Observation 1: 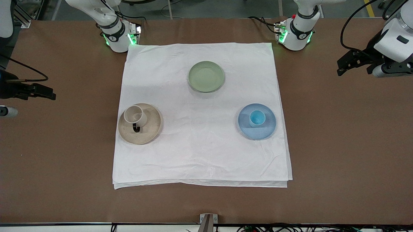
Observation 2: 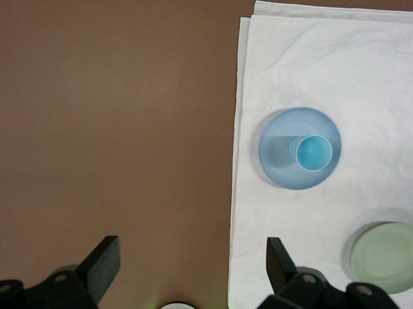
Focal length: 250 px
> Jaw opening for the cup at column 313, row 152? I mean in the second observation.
88mm
